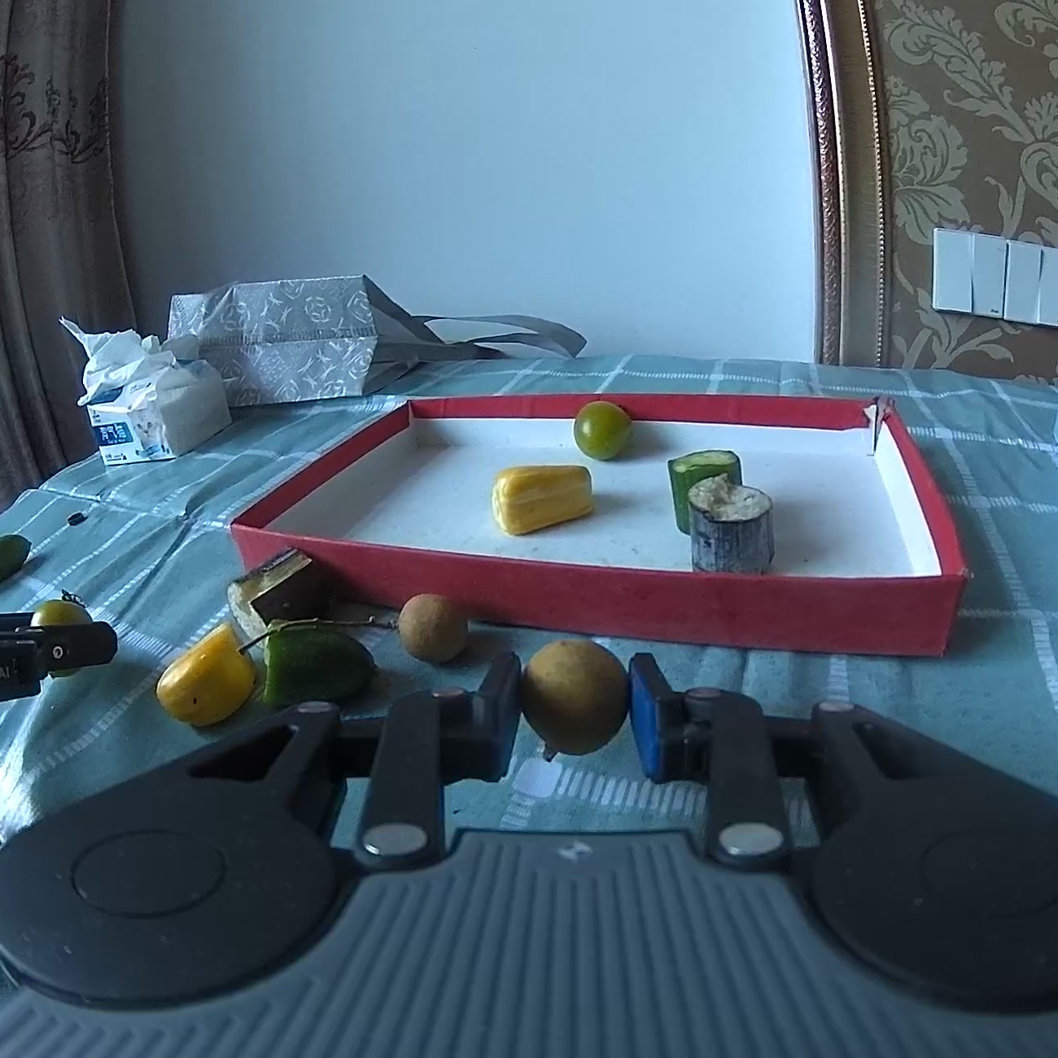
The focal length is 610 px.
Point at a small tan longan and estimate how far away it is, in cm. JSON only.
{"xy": [573, 697], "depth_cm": 12.1}
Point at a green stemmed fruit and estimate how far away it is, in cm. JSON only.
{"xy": [434, 628], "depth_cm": 20.9}
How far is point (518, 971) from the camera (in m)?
0.04
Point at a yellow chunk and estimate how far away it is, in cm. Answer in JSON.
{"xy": [205, 676], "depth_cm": 18.2}
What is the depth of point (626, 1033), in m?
0.03
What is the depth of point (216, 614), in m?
0.26
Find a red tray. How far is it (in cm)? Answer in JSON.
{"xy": [612, 597], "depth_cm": 20.9}
